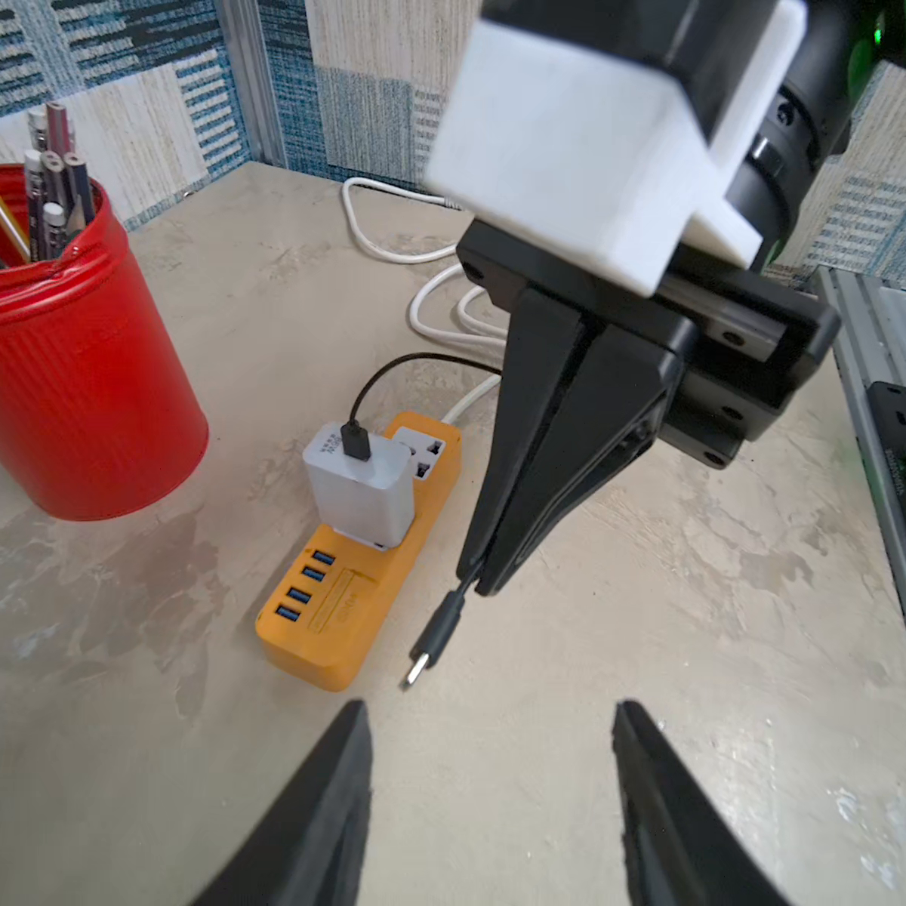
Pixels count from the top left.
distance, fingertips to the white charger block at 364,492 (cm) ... 17
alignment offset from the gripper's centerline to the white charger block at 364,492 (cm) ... left: 7, down: 5
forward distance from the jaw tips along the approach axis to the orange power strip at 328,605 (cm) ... 13
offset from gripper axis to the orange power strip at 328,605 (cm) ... left: 8, down: 10
